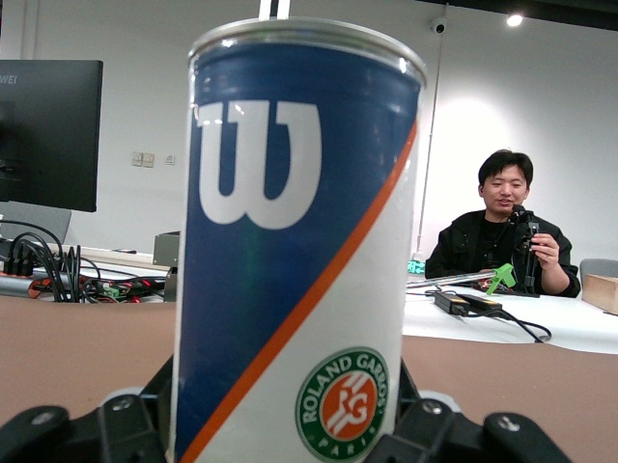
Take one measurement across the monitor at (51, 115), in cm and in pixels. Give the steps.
True span ≈ 30.5 cm
Endpoints: (51, 61), (51, 205)
Span in the image = 205 - 61 = 144 px
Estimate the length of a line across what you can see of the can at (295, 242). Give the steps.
True span ≈ 6.4 cm
Endpoints: (180, 236), (410, 248)
Span in the image = √((410 - 180)² + (248 - 236)²) = 230 px
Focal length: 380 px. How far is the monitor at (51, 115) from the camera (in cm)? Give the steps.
Depth = focal length · true span / span in the image = 380 · 30.5 / 144 = 80.5 cm
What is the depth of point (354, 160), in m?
0.091
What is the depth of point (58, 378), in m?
0.326
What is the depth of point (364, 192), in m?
0.093
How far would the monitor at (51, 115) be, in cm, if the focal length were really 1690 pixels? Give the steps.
Depth = focal length · true span / span in the image = 1690 · 30.5 / 144 = 358.0 cm
